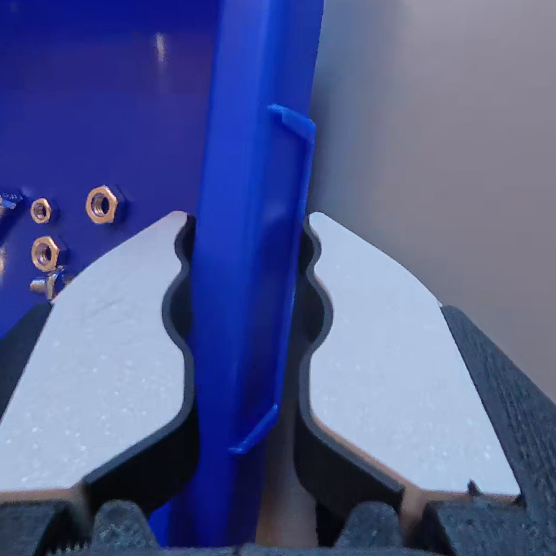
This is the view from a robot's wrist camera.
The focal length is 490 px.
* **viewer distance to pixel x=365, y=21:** 6 in.
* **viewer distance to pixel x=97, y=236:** 7 in.
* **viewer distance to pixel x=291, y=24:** 4 in.
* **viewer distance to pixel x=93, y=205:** 7 in.
